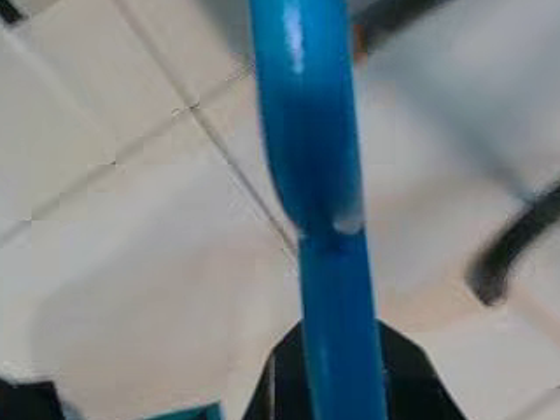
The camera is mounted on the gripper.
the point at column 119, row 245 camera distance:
924 mm
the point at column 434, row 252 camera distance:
802 mm
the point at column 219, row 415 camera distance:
800 mm
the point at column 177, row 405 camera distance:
817 mm
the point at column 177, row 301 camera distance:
869 mm
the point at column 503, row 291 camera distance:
742 mm
